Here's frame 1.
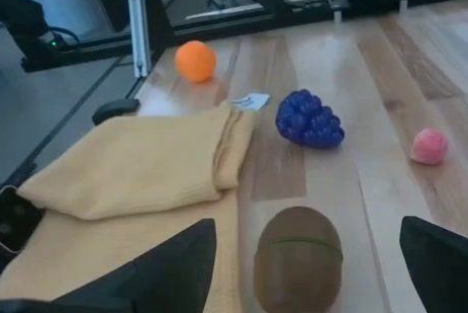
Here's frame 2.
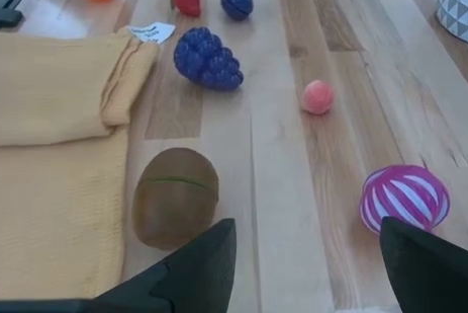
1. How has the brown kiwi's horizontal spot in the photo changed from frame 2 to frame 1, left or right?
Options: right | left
right
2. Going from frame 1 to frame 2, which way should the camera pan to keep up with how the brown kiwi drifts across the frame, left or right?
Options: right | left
left
